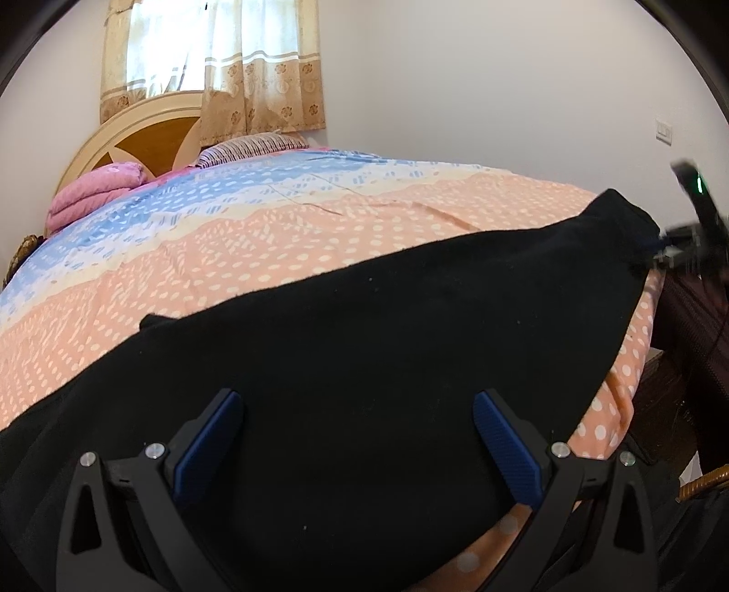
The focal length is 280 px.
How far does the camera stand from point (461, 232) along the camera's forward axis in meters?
0.250

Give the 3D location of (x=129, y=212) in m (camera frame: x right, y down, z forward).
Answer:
(-0.620, -0.269, 0.540)

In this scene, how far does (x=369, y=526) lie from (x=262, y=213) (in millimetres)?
377

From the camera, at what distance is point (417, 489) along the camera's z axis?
3.22 inches

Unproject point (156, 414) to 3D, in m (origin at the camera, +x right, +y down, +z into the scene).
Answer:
(-0.089, 0.046, 0.095)

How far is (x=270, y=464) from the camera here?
0.088 metres

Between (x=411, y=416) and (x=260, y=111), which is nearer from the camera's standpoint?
(x=411, y=416)

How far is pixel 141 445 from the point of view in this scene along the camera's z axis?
0.275 ft

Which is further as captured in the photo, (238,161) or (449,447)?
(238,161)

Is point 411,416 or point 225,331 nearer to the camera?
point 411,416

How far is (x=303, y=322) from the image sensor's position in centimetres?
13.5

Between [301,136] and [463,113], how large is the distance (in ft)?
3.570

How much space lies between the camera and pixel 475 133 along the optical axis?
3.823ft

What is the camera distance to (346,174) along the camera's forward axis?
1.877 feet

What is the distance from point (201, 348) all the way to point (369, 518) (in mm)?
106

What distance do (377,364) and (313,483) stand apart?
0.189ft

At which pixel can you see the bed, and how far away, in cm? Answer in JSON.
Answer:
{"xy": [255, 254], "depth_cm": 23.8}

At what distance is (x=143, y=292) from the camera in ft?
0.682
